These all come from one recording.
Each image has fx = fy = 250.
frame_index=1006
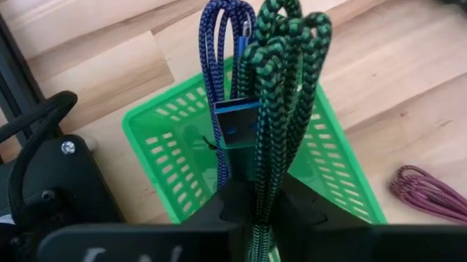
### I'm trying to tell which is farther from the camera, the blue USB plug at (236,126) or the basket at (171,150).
It would be the basket.

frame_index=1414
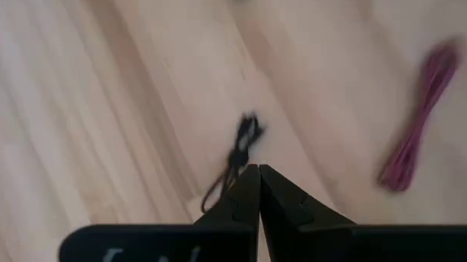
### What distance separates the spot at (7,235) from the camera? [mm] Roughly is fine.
The spot at (7,235) sits about 258 mm away.

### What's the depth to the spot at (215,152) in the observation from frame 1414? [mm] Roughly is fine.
Depth: 258 mm.

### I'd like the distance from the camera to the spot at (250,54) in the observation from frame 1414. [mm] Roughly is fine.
I'd say 269 mm.

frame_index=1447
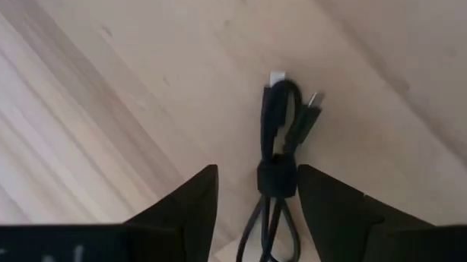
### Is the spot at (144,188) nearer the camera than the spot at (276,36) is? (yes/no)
No

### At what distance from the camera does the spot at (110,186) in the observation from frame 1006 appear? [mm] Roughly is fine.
Depth: 203 mm.

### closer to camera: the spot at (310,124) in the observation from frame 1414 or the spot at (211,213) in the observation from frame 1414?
The spot at (211,213) in the observation from frame 1414 is closer.

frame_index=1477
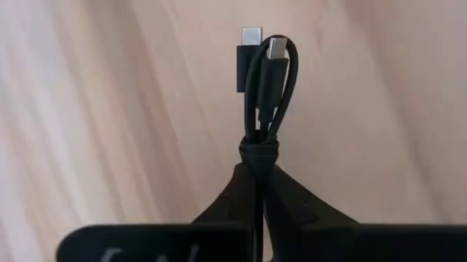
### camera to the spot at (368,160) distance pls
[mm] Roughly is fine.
The spot at (368,160) sits about 122 mm away.

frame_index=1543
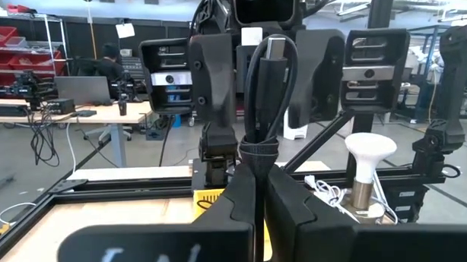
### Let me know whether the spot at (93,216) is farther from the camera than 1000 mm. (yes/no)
No

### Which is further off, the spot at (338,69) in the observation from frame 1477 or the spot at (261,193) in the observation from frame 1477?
The spot at (338,69) in the observation from frame 1477, it's more distant.

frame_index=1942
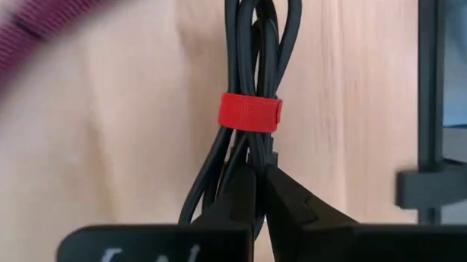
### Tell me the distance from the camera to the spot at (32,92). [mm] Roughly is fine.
Roughly 118 mm.

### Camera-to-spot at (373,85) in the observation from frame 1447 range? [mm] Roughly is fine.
Its depth is about 108 mm.

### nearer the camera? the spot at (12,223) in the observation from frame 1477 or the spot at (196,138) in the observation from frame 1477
That's the spot at (196,138) in the observation from frame 1477.

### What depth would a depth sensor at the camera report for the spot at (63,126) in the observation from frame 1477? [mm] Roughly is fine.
Approximately 158 mm.

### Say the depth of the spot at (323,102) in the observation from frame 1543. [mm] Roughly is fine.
162 mm or so.

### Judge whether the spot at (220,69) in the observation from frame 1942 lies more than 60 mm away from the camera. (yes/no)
Yes

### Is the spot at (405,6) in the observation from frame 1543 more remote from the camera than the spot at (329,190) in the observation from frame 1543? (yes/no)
Yes

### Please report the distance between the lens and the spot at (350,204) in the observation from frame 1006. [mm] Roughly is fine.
Somewhere near 170 mm.

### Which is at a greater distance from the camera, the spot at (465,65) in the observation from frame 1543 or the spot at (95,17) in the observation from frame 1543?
the spot at (95,17) in the observation from frame 1543

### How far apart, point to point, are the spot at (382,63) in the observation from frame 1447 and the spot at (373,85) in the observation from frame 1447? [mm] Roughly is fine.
They're about 10 mm apart.

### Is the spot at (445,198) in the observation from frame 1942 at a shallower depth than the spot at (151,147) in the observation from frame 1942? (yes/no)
No

